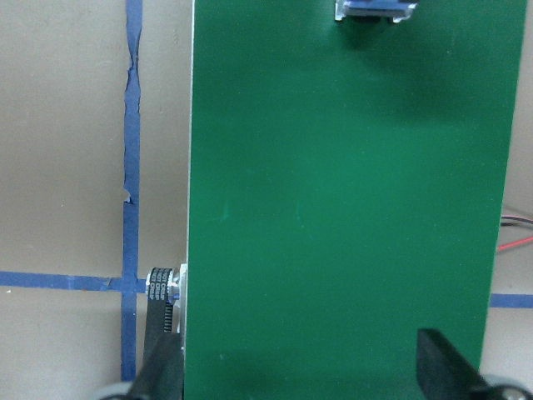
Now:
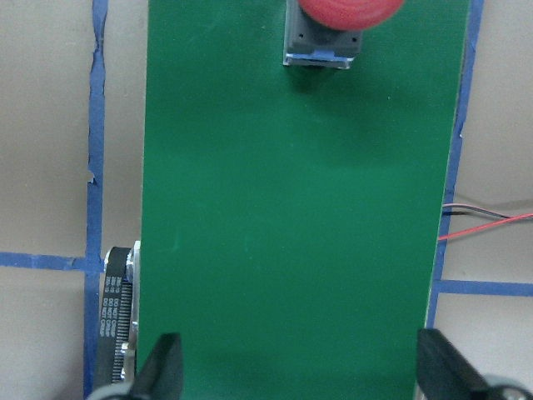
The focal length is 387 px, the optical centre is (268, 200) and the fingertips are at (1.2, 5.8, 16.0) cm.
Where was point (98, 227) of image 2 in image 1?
[135, 247]
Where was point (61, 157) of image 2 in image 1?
[96, 176]
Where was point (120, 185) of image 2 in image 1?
[156, 204]
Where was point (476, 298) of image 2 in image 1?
[524, 312]
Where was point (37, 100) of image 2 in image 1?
[72, 120]
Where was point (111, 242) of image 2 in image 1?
[147, 262]
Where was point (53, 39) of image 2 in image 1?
[88, 58]
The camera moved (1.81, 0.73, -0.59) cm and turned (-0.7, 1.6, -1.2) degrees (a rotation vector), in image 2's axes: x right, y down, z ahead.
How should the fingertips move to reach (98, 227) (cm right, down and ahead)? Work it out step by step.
Match in image 1: (135, 247)
Lens distortion: small
Corrected for the turn = (135, 247) rotated by (0.7, -1.6, 1.2) degrees = (122, 240)
Disparity in x = 122 - 98 = 24 px
Pixels from centre = 122 - 268 = -146 px
Depth = (focal length * move right - pixels from centre * move ahead) / disparity = (387 * 1.81 - (-146) * (-0.59)) / 24 = (700.47 - 86.14) / 24 = 614.33 / 24 = 25.6 cm
Right of the camera = (x - centre x) * depth / focal length = (98 - 268) * 25.6 / 387 = -11.2 cm
Down from the camera = (y - centre y) * depth / focal length = (227 - 200) * 25.6 / 387 = 1.8 cm
Offset = (right, down, depth) - fingertips = (-11.2, 1.8, 25.6) - (1.2, 5.8, 16.0) = (-12.4, -4.0, 9.6) cm
Between the fingers? no
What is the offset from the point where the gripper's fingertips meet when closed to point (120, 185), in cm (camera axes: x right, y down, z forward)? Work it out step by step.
Match in image 1: (156, 204)
Lens distortion: small
Corrected for the turn = (156, 204) rotated by (0.7, -1.6, 1.2) degrees = (144, 197)
Disparity in x = 144 - 120 = 24 px
Pixels from centre = 144 - 268 = -124 px
Depth = (focal length * move right - pixels from centre * move ahead) / disparity = (387 * 1.81 - (-124) * (-0.59)) / 24 = (700.47 - 73.16) / 24 = 627.31 / 24 = 26.1 cm
Right of the camera = (x - centre x) * depth / focal length = (120 - 268) * 26.1 / 387 = -10.0 cm
Down from the camera = (y - centre y) * depth / focal length = (185 - 200) * 26.1 / 387 = -1.0 cm
Offset = (right, down, depth) - fingertips = (-10.0, -1.0, 26.1) - (1.2, 5.8, 16.0) = (-11.2, -6.8, 10.1) cm
Between the fingers? no
